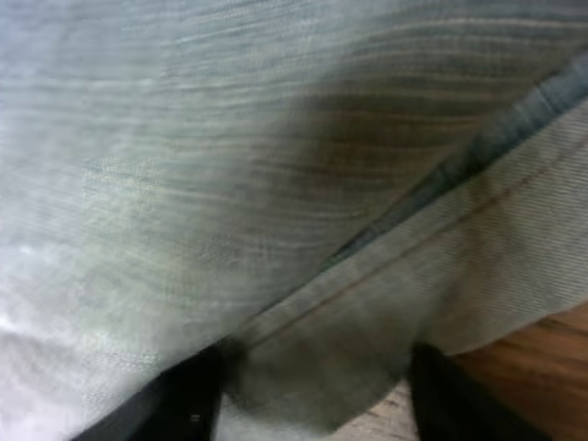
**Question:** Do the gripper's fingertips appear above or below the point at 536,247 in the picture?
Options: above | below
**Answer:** below

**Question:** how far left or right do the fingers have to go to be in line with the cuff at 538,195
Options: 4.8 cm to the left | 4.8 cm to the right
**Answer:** 4.8 cm to the right

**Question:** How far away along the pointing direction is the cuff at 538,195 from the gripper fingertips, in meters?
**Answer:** 0.007 m

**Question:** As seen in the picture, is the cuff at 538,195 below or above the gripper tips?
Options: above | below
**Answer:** above

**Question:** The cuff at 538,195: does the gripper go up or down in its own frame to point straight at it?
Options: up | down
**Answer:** up

